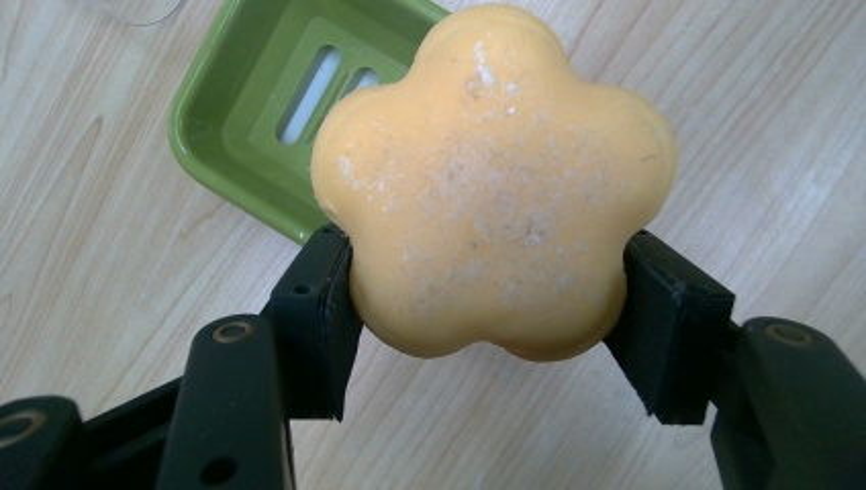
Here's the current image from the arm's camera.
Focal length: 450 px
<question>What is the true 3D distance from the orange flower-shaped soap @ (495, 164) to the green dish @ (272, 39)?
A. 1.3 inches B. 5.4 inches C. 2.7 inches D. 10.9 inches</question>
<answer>B.</answer>
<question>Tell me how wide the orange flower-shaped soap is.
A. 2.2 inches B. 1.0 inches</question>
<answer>A.</answer>
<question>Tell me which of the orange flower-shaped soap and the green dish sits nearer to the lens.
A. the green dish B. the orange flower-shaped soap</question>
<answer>B.</answer>
